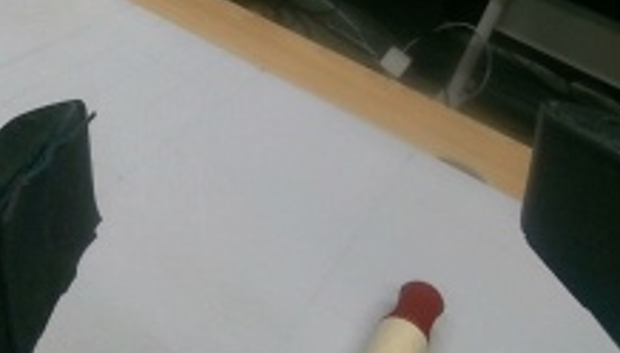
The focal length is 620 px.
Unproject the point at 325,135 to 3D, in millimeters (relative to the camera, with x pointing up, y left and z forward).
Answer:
(27, -9, 401)

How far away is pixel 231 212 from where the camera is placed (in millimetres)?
332

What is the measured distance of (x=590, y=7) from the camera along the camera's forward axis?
1508mm

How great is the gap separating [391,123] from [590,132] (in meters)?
0.374

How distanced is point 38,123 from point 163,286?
0.688 ft

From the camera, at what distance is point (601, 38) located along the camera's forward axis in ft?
4.968

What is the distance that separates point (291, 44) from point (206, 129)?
0.166 metres

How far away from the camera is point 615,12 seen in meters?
1.482

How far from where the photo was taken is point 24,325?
0.243 ft

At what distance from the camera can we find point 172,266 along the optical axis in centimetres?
29.6

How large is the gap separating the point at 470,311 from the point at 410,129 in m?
0.173

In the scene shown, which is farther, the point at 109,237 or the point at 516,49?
the point at 516,49

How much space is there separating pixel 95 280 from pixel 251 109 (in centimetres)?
16.4

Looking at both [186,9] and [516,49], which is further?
[516,49]

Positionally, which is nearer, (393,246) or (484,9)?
(393,246)

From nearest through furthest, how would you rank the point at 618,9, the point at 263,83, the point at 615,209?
1. the point at 615,209
2. the point at 263,83
3. the point at 618,9

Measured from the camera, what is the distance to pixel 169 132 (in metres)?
0.364

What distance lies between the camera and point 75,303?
0.881 ft

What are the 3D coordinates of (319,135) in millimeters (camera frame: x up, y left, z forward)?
(27, -6, 399)

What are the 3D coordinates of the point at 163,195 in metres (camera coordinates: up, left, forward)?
(-0.010, 0.079, 0.328)

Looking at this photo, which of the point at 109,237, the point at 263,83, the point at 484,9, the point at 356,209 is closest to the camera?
the point at 109,237

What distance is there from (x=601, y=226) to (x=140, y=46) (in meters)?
0.382

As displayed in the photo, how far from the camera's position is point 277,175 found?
1.189ft
